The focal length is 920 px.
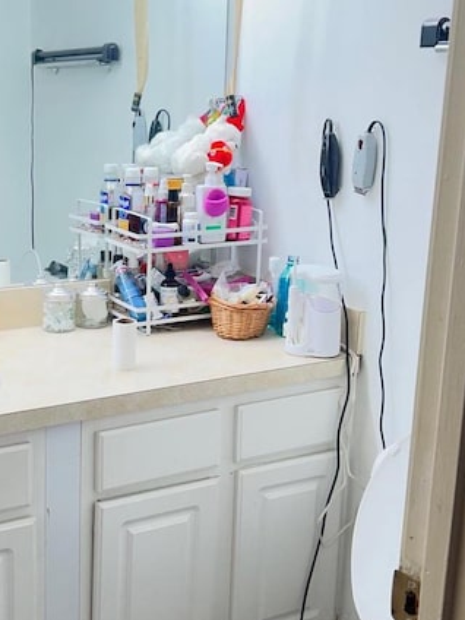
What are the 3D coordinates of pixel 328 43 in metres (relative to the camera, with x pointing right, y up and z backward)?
(0.23, 0.64, -2.19)

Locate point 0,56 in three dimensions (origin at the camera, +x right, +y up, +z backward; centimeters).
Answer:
(-56, 62, -217)

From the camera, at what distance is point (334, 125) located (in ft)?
7.25

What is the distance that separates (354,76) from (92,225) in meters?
0.76

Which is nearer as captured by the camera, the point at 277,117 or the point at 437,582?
the point at 437,582

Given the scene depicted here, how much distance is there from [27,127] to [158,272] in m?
0.50

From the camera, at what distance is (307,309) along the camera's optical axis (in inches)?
86.0

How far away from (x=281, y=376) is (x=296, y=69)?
0.78m

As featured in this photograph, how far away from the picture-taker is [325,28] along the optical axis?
2.20 m

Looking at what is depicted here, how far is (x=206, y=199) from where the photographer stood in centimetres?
232

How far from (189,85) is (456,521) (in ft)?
6.03

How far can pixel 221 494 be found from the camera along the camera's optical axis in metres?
2.09

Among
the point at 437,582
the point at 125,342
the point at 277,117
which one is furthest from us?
the point at 277,117

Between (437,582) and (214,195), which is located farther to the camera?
(214,195)

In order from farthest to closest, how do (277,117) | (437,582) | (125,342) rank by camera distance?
1. (277,117)
2. (125,342)
3. (437,582)

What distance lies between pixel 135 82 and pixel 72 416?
1.01 meters

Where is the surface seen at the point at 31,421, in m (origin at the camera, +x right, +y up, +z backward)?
(-0.39, -0.22, -1.78)

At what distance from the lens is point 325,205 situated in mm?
2275

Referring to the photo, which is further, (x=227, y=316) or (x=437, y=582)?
(x=227, y=316)

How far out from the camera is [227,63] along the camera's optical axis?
8.16 ft

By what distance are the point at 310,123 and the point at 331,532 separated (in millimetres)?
1007

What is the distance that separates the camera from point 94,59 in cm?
233

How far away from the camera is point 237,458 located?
210 cm
